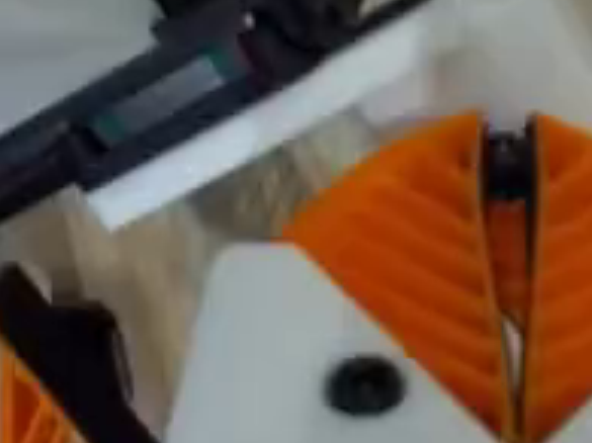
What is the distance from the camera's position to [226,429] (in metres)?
0.132

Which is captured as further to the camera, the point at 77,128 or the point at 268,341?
the point at 77,128

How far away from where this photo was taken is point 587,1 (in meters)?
0.355

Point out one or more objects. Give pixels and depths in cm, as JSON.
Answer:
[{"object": "white plastic tipless holder", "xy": [484, 31], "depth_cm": 18.6}]

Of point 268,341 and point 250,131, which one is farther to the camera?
point 250,131

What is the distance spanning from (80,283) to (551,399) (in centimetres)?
33.7

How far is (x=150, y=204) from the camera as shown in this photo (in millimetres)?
201

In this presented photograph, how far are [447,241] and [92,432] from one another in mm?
129

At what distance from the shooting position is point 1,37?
0.530ft

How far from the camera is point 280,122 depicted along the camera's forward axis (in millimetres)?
190

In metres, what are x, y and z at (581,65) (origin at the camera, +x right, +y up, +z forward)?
(0.050, 0.027, 0.189)

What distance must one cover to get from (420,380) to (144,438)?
0.509 feet

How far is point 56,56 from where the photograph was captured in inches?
6.90

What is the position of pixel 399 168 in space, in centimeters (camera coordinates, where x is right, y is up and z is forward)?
(1.6, 0.8, 17.3)

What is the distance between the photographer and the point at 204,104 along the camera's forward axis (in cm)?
19.0

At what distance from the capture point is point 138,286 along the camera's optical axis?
44.7 cm

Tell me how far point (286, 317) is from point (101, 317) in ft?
1.022
